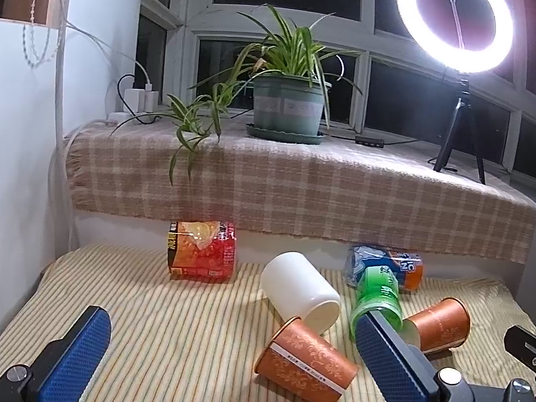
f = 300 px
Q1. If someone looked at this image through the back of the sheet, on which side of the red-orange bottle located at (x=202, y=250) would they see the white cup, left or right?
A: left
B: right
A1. A: left

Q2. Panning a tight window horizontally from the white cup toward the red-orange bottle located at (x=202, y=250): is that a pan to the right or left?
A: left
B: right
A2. A: left

